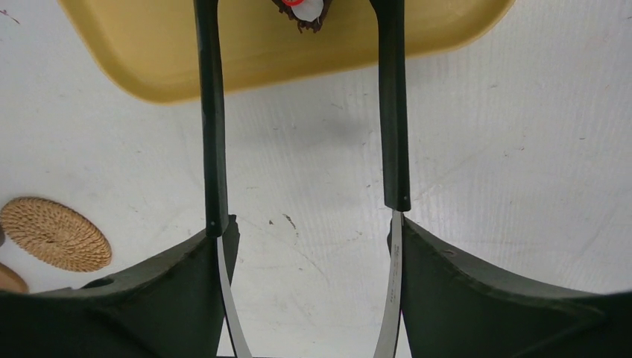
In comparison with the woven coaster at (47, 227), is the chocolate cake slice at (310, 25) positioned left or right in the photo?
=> right
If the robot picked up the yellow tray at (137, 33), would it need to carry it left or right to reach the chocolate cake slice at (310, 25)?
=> right
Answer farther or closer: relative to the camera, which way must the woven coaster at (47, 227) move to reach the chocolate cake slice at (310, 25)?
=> closer
